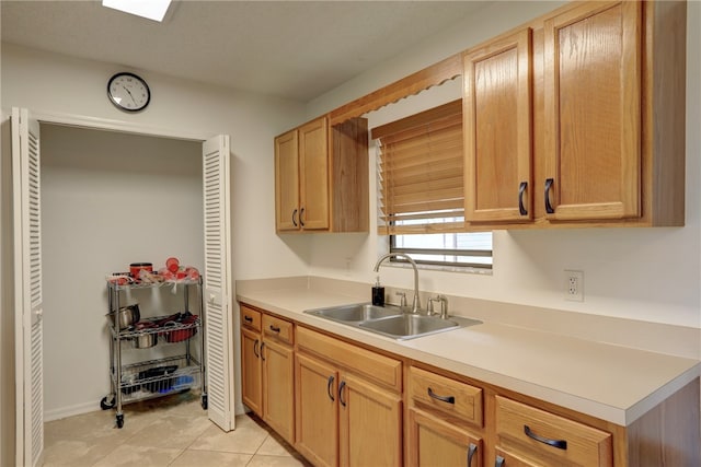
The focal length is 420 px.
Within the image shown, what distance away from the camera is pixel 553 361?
139 cm

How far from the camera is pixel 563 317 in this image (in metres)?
1.73

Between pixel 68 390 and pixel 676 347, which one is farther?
pixel 68 390

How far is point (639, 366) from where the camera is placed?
133 centimetres

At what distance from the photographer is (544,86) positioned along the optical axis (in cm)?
146

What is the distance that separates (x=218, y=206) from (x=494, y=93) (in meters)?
1.93

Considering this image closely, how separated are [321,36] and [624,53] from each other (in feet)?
5.25

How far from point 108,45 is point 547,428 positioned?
113 inches

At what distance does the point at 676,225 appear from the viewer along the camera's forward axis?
138 cm

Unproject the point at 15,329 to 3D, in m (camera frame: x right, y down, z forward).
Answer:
(-1.67, 0.48, 2.08)

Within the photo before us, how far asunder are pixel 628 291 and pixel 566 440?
27.6 inches

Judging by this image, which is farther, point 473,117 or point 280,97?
point 280,97

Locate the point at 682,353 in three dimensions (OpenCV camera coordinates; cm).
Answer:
(112, 41, 140)

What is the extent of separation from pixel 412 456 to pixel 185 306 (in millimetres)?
2524

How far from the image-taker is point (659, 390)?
3.80ft

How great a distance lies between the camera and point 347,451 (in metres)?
1.96

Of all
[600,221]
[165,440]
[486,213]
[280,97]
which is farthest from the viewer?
[280,97]

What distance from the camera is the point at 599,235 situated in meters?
1.63

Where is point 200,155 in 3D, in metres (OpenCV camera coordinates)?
(-1.31, -0.68, 3.64)

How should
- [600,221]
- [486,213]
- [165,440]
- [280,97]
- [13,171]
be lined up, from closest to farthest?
[600,221] < [486,213] < [13,171] < [165,440] < [280,97]

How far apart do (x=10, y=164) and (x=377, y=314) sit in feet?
7.04

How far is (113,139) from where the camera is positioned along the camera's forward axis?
3230 mm

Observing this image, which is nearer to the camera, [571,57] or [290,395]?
[571,57]
